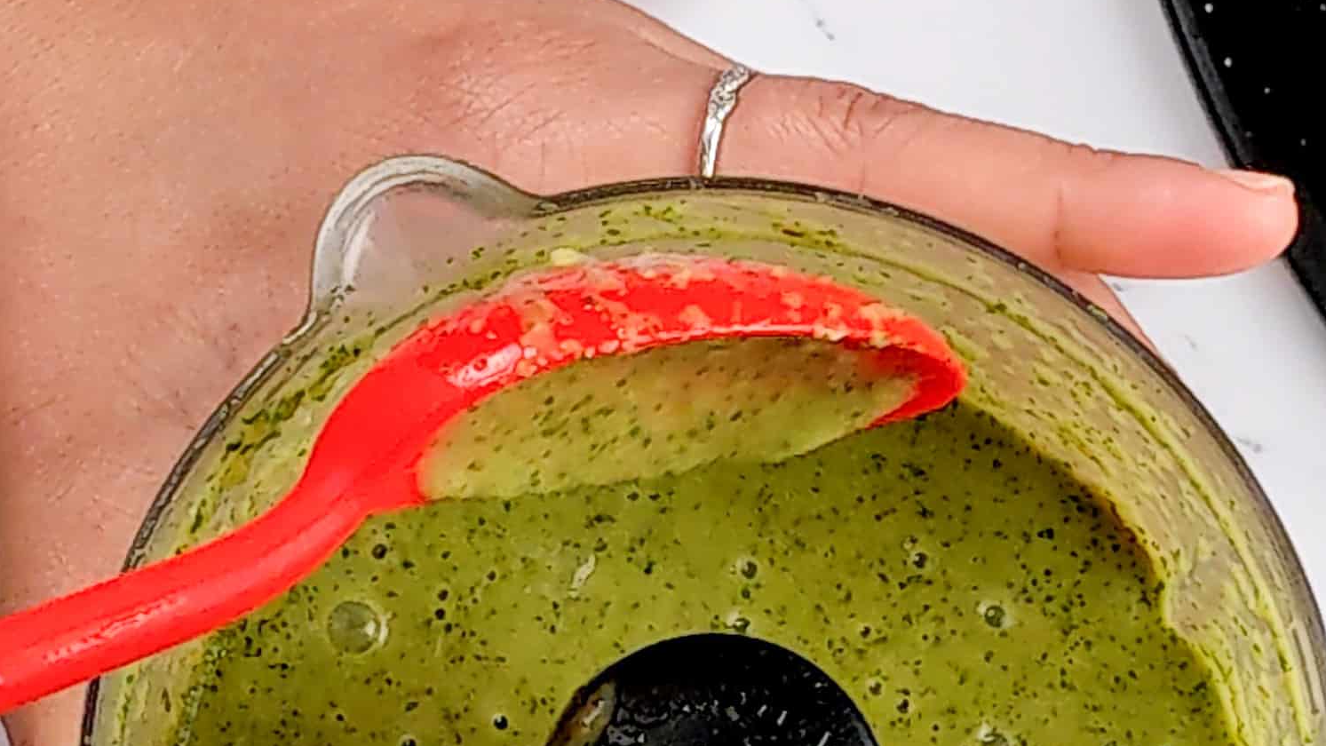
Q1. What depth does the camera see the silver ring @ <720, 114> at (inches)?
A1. 18.6 inches

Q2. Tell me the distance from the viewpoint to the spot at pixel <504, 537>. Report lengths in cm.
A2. 42.4 centimetres

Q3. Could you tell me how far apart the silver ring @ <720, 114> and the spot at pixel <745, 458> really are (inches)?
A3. 2.7 inches

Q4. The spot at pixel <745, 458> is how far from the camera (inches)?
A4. 16.8 inches

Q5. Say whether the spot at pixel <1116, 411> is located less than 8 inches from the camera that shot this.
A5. No

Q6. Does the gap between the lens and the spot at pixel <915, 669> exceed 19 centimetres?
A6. Yes

